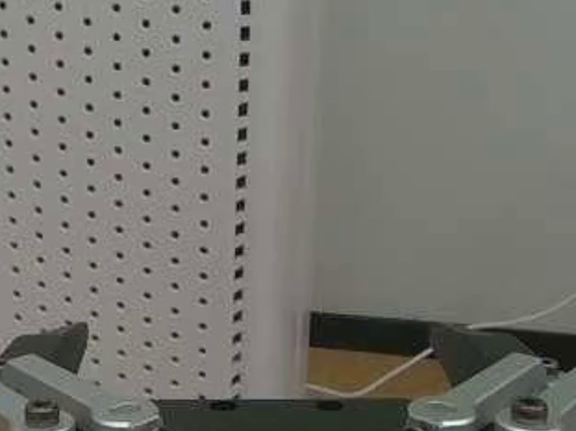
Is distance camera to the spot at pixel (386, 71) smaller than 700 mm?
No
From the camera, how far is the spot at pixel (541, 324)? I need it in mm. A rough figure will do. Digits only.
1129
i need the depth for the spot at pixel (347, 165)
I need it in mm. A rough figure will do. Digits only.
1077
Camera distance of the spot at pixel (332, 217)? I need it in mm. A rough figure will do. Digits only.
1105
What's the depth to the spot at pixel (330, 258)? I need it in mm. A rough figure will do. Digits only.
1126
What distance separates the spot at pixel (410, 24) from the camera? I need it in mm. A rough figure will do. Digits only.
1004
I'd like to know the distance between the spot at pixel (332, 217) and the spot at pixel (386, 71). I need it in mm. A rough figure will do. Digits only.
231
